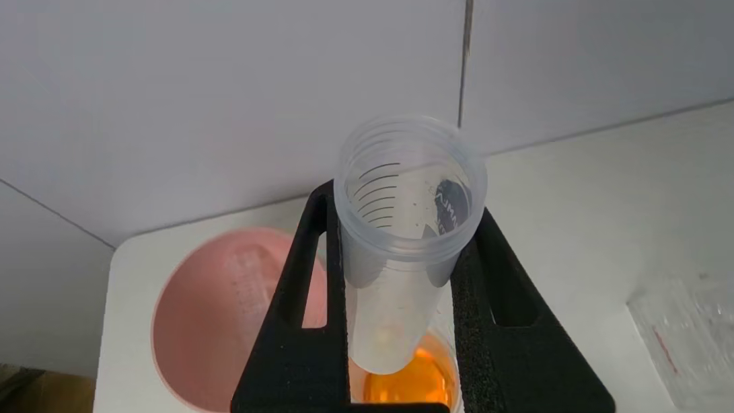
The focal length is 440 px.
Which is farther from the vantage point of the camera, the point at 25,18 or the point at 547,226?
the point at 547,226

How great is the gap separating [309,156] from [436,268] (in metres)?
0.32

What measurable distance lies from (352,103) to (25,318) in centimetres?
60.7

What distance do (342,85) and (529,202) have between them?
0.22 meters

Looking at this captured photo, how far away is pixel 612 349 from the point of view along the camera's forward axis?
0.36m

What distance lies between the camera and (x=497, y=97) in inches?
15.08

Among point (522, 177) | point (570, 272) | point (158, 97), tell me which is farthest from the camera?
point (522, 177)

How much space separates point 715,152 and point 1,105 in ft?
2.01

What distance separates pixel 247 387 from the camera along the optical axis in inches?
2.69

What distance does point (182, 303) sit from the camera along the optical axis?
1.229ft

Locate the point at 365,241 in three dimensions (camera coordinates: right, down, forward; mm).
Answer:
(0, 8, 95)

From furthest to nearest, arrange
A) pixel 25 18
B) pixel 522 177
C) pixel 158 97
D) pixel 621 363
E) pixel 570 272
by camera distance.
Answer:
pixel 522 177, pixel 570 272, pixel 621 363, pixel 158 97, pixel 25 18

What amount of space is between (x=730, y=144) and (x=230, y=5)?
1.553 feet

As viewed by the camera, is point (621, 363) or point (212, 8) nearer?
point (212, 8)

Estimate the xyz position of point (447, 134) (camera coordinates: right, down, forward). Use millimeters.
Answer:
(20, -18, 109)

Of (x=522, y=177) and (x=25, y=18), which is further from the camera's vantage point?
(x=522, y=177)

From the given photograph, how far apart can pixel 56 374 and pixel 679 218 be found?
146.9 centimetres

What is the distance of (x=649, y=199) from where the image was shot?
0.41 m

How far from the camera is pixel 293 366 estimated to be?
7.2cm

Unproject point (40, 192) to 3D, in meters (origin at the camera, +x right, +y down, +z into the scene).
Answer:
(-0.297, -0.013, 0.384)

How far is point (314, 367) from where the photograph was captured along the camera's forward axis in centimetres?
7.2

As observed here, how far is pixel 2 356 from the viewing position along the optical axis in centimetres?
74.5

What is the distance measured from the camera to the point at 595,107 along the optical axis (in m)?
0.42
